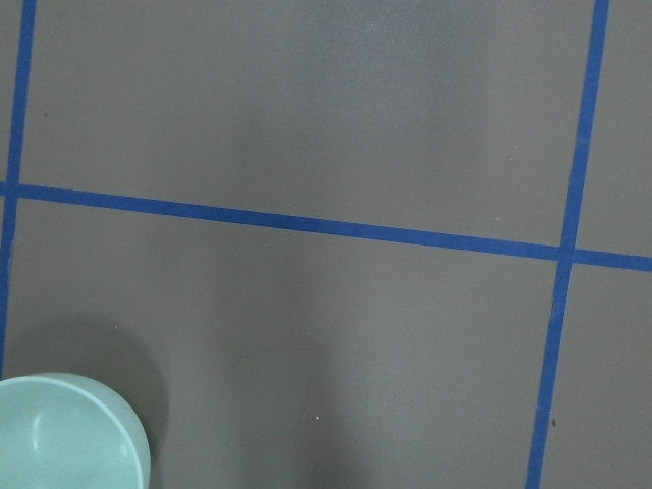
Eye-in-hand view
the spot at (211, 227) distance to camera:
337 mm
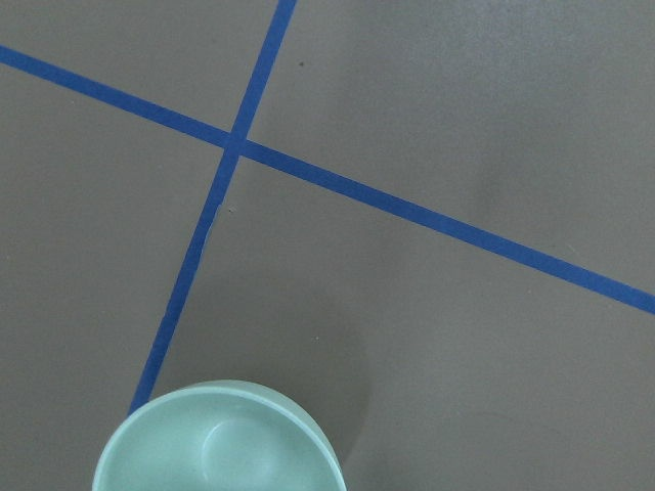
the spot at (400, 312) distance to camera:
278 mm
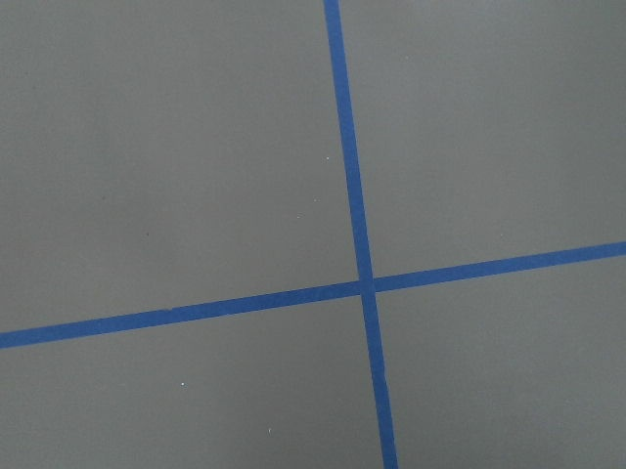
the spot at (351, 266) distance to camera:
313 mm
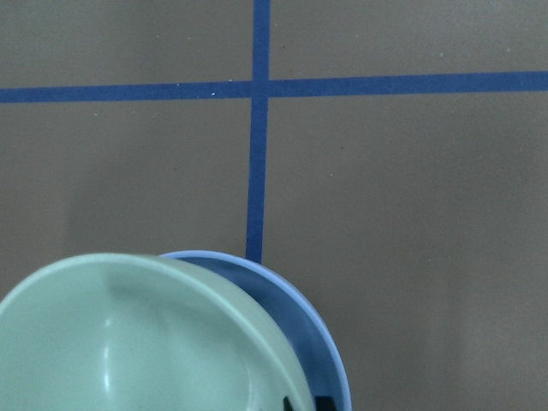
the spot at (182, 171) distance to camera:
240 mm
